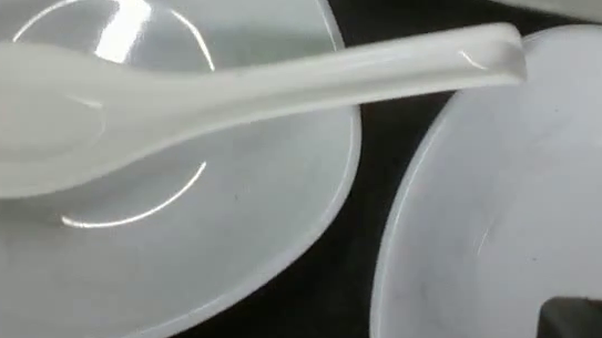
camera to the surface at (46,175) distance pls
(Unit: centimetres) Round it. The camera is 25 centimeters from the surface at (46,175).
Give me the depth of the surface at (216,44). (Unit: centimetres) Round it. 27 centimeters, roughly.
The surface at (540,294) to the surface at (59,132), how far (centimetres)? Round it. It comes to 13 centimeters.
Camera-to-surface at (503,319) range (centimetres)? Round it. 27 centimeters, roughly.
